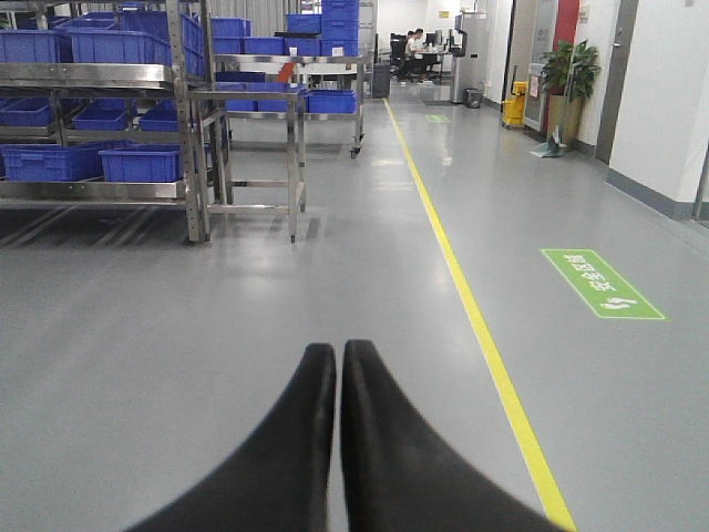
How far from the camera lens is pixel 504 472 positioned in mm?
1384

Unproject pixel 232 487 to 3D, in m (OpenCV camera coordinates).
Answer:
(-0.013, 0.029, 0.066)

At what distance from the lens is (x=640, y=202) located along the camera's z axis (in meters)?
3.697

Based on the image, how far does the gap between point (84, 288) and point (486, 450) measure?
1764 millimetres

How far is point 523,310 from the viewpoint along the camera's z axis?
7.260ft

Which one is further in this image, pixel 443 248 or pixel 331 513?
pixel 443 248

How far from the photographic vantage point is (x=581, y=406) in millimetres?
1638

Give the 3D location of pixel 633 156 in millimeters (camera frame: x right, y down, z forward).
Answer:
(2007, -587, 3839)

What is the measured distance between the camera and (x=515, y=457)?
143.3 centimetres

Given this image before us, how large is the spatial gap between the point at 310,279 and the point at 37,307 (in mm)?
1100

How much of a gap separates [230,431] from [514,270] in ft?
5.235

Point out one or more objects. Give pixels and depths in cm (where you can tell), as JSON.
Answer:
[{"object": "open-framed steel stand", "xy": [293, 166], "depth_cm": 278.0}, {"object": "cart", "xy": [359, 93]}, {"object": "wall", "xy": [666, 100], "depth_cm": 343.9}, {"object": "steel rack", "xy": [89, 74], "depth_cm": 245.8}]

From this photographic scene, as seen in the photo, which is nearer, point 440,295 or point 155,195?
point 440,295

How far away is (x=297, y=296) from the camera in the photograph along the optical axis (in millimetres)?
2293

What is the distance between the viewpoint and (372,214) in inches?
132.74

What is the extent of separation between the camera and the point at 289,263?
8.645 feet

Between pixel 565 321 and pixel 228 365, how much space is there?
4.181ft
